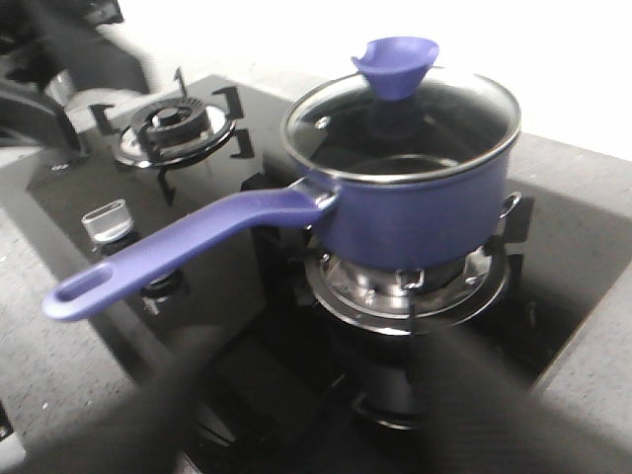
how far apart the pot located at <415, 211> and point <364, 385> 13.7 cm
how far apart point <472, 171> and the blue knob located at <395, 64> 9.6 cm
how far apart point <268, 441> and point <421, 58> 28.0 cm
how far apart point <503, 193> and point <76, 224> 47.5 cm
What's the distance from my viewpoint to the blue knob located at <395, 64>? 33.8 cm
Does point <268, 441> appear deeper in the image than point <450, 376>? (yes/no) yes
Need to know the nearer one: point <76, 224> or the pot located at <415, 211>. the pot located at <415, 211>
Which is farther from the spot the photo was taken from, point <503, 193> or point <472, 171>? point <503, 193>
